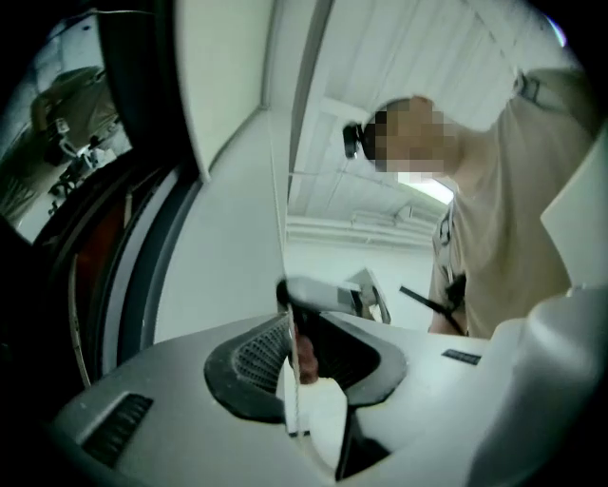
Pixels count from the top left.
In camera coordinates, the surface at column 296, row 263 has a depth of 2009 mm.
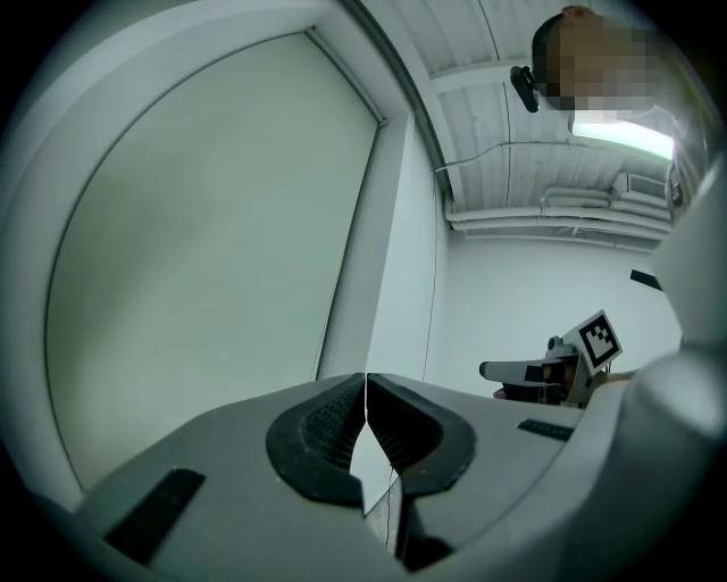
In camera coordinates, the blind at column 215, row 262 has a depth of 338 mm.
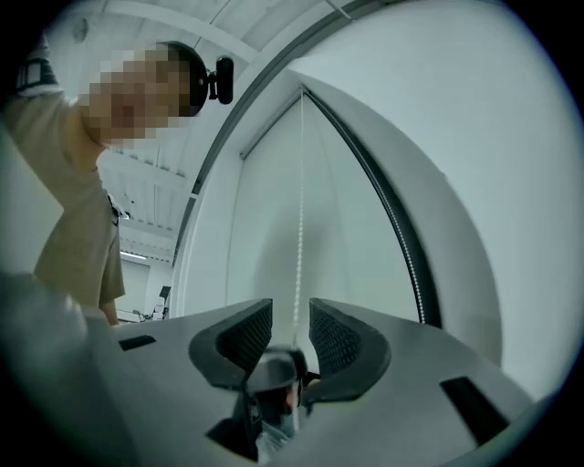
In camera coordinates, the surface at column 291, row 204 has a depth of 455 mm.
